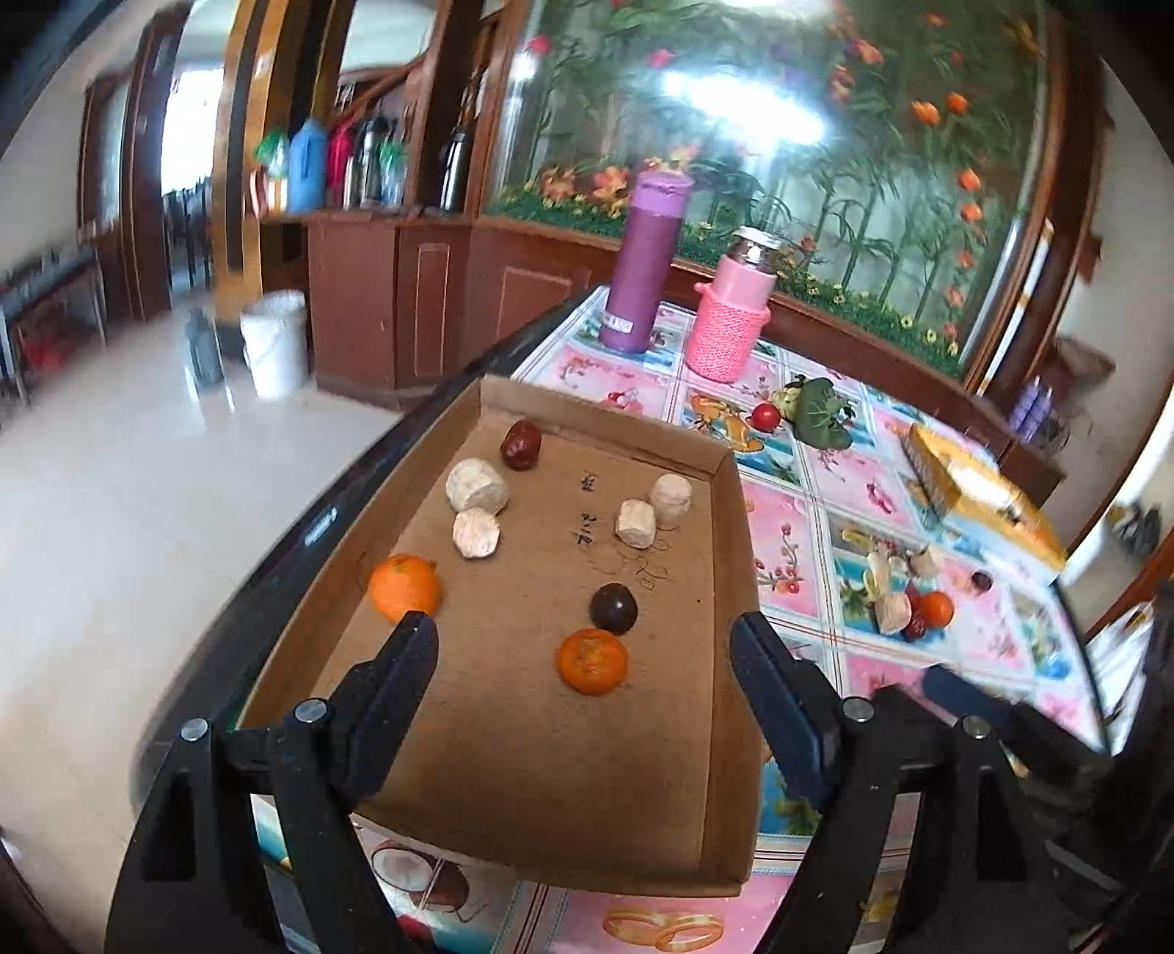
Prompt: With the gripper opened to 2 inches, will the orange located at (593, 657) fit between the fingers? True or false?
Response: true

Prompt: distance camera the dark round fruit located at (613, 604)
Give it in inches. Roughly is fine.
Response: 9 inches

